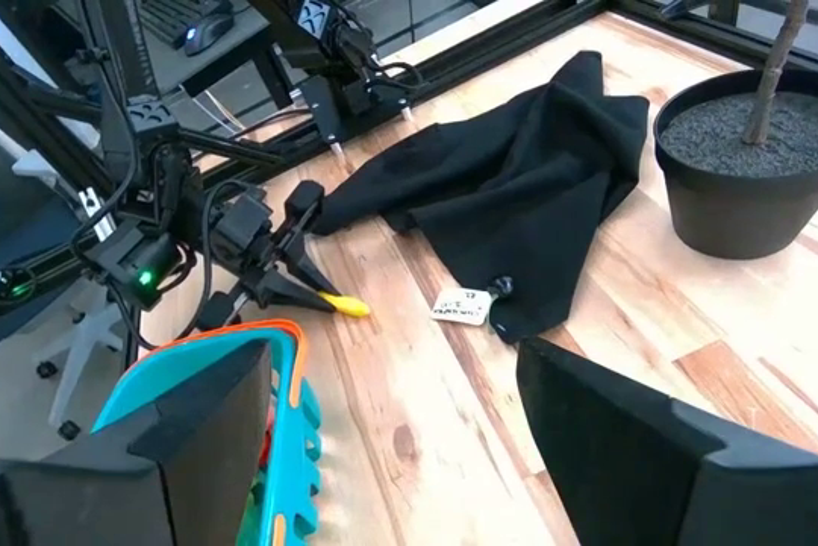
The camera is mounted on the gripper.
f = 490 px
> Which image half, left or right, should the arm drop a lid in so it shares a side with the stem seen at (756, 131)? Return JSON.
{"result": "right"}
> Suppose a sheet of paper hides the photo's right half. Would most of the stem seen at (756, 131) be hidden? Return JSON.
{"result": "yes"}
